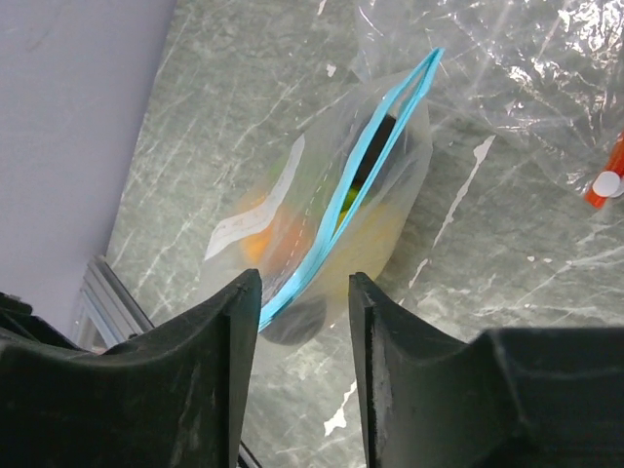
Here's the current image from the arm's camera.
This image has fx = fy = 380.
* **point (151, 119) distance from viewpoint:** 594 mm
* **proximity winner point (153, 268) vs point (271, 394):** Point (271, 394)
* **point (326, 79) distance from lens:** 396 mm
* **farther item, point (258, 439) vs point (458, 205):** Point (258, 439)
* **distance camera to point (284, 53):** 431 mm
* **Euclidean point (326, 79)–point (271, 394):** 353 mm
